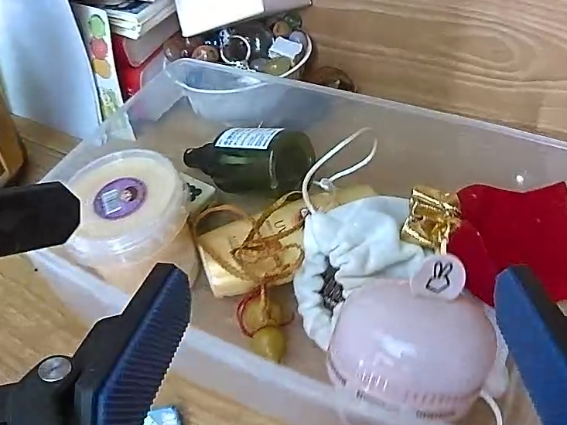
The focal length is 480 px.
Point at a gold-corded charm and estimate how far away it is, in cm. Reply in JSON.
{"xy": [258, 255], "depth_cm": 23.1}
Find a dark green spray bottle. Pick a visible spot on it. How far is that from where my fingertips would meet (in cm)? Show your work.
Where the fingertips would meet: at (344, 281), depth ≈ 12.9 cm
Dark green spray bottle: at (254, 159), depth ≈ 25.8 cm
Ahead = object depth - fingertip depth = 25.8 - 12.9 = 12.9 cm
Right of the fingertips ≈ -4.7 cm
Down from the fingertips ≈ -3.1 cm
Total distance = √(ahead² + right² + down²) = √(12.9² + (-4.7)² + (-3.1)²) = 14.1 cm
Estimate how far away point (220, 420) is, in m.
0.19
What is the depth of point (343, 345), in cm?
15.8
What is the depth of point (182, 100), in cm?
31.0
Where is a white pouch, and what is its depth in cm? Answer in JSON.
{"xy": [356, 247], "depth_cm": 20.5}
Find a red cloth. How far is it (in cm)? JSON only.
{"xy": [534, 239], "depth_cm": 19.9}
